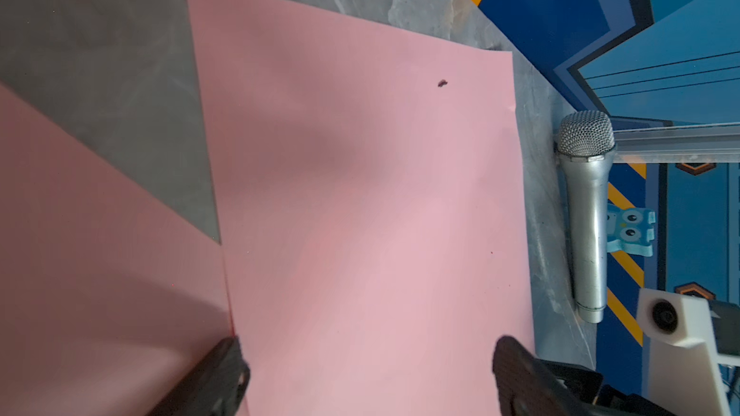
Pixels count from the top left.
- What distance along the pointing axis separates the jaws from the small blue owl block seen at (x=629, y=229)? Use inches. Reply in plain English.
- Estimated 8.9 inches.
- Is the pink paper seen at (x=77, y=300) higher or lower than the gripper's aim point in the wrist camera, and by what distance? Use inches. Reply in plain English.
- 1.2 inches up in the tool frame.
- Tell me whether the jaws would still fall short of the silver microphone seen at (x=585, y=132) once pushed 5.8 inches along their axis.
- yes
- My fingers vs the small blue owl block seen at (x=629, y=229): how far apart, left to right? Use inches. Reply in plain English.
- 11.3 inches to the right to line up with the small blue owl block seen at (x=629, y=229).
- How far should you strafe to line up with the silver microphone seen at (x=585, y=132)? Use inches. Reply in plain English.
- Just about 7.7 inches to the right.
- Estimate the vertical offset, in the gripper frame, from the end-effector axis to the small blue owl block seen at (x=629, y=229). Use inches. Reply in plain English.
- The TCP, moving up or down in the tool frame to center on the small blue owl block seen at (x=629, y=229), needs to go 4.8 inches down.
